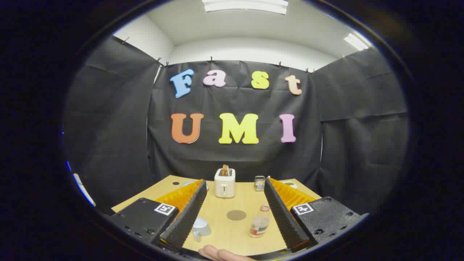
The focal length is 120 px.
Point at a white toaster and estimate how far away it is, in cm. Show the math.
Location: (224, 182)
Endpoints: (214, 183), (235, 183)
Size in pixels = 235 - 214 = 21 px
Physical size: about 11.9 cm
Depth = focal length * physical size / size in pixels = 120 * 11.9 / 21 = 68.0 cm
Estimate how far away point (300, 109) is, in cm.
104.4
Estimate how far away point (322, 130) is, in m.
1.031
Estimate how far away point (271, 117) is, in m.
1.056
